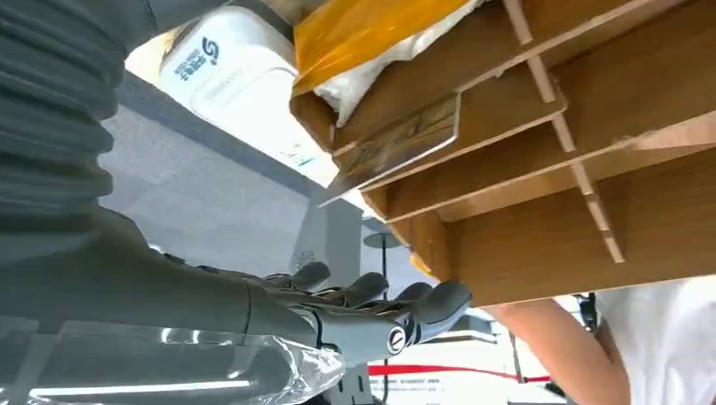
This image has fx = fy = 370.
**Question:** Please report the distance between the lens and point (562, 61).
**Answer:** Around 17 centimeters

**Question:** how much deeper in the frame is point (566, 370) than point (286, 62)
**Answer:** Around 45 centimeters

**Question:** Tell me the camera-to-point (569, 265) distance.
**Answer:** Around 21 centimeters

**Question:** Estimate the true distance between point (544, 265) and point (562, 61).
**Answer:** Around 11 centimeters

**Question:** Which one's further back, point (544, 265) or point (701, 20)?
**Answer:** Point (544, 265)

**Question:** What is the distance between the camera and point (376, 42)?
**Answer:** Around 16 centimeters

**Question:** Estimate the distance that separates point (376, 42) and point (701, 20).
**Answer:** Around 13 centimeters

